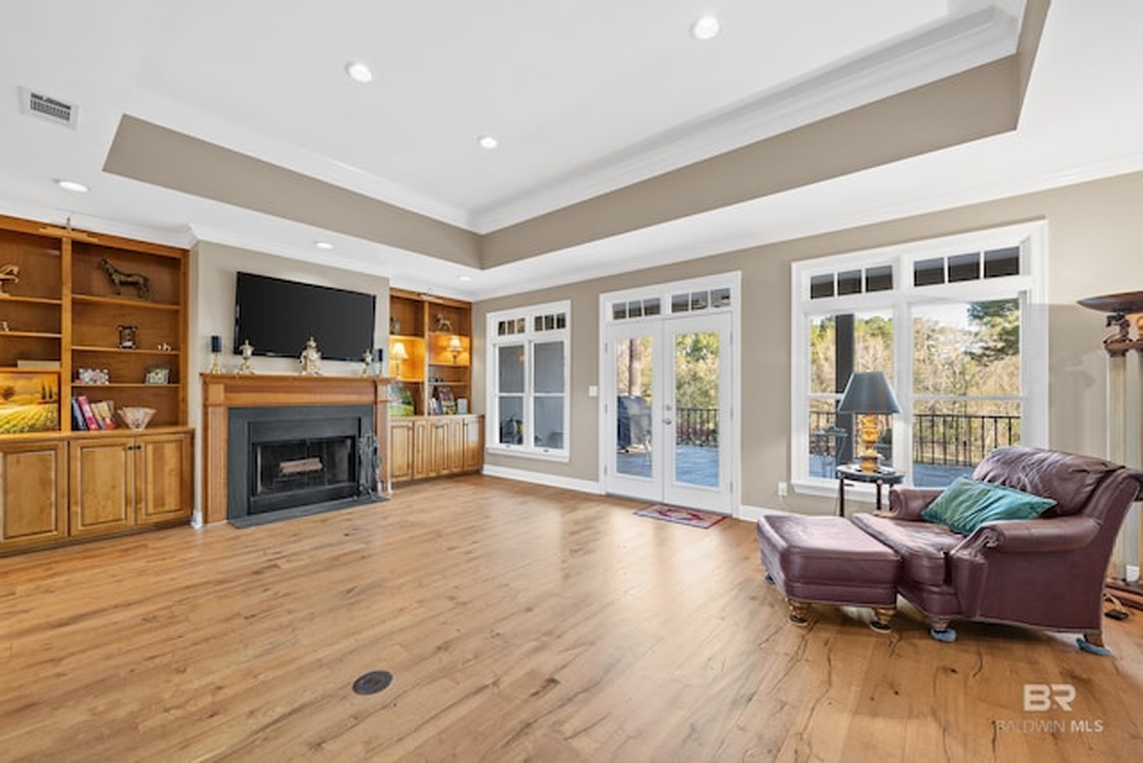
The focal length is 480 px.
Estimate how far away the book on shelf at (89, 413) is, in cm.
422.7
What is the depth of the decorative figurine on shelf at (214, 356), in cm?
465.6
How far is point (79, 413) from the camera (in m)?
4.188
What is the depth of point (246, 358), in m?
4.812
